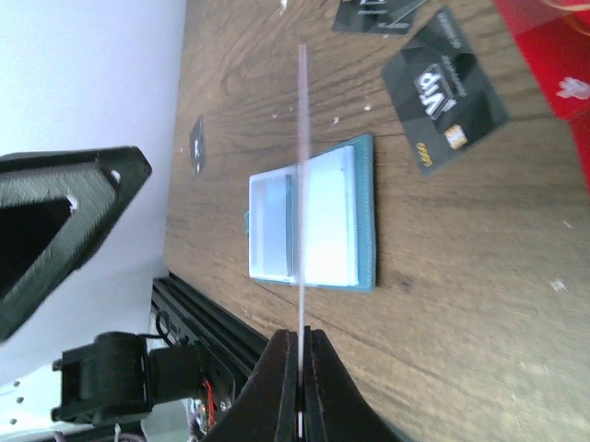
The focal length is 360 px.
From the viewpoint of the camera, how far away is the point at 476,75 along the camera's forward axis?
0.185 metres

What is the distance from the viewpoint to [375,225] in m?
0.237

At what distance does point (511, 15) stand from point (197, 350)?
1.419 feet

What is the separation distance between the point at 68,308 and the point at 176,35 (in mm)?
546

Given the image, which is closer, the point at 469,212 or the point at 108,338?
the point at 469,212

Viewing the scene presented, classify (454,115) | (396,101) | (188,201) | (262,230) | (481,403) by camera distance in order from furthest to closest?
(188,201) → (262,230) → (396,101) → (454,115) → (481,403)

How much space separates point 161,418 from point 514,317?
21.37 inches

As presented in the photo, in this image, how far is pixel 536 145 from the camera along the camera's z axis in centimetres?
16.0

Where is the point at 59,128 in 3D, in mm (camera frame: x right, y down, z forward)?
(-394, -156, 601)

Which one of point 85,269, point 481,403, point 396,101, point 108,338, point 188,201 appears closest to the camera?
point 481,403

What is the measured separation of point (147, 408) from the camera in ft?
1.248

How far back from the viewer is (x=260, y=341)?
357 millimetres

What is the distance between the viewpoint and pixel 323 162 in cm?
26.7

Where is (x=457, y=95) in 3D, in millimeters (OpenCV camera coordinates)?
(89, -68, 193)

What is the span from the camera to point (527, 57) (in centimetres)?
16.5

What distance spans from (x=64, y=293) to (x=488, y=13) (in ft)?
2.323

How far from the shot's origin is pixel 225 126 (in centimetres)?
45.3

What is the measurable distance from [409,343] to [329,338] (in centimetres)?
7.3

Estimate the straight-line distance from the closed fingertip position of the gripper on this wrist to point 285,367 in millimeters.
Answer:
23

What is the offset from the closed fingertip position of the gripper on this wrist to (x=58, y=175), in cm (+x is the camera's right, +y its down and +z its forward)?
(-9.1, -5.2, 4.1)

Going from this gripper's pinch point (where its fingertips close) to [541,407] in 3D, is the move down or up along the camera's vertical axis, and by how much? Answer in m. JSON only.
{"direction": "down", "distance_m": 0.046}

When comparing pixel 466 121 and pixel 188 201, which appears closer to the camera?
pixel 466 121

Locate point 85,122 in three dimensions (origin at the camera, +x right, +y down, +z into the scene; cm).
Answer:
(-36.1, -17.2, 61.9)

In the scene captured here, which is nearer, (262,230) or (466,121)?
(466,121)

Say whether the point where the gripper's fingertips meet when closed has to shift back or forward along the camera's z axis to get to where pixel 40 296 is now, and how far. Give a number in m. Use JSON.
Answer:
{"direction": "forward", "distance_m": 0.051}

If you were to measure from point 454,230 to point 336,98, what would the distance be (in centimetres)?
14.1

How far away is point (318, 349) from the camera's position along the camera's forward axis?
0.260 ft
